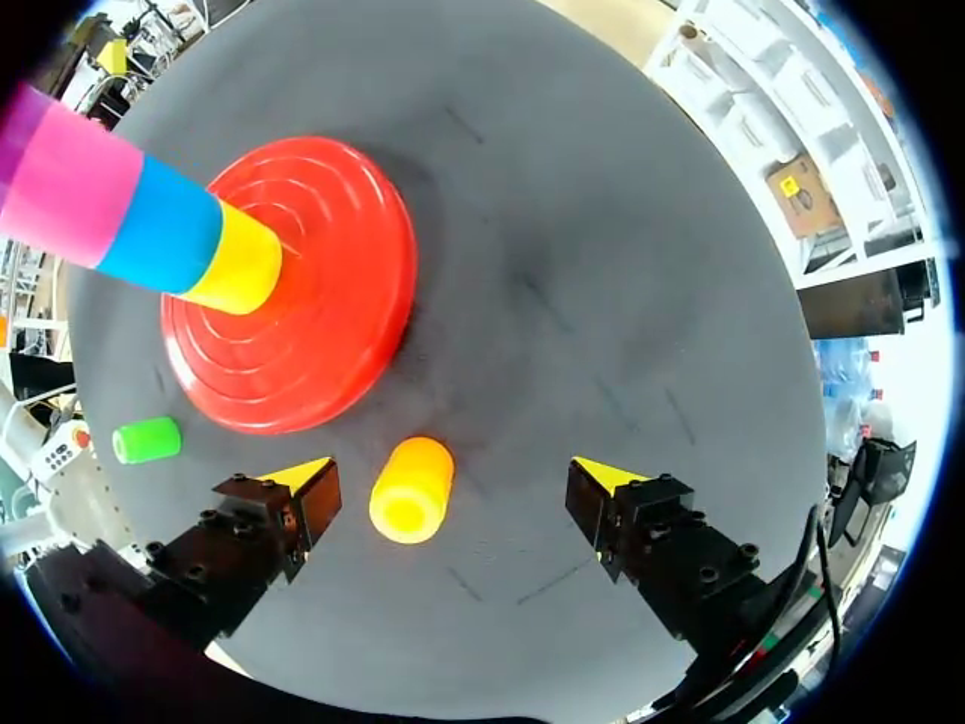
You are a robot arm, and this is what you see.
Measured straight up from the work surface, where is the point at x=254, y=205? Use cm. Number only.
2.2

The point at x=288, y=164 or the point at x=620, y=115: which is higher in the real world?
point at x=288, y=164

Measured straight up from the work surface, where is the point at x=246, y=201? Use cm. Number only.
2.2

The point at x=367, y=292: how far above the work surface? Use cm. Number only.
2.0

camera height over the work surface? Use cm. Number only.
15.0

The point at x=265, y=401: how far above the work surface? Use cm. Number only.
2.3

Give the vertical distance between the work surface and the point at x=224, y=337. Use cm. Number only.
2.4

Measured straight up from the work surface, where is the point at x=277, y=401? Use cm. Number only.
2.2

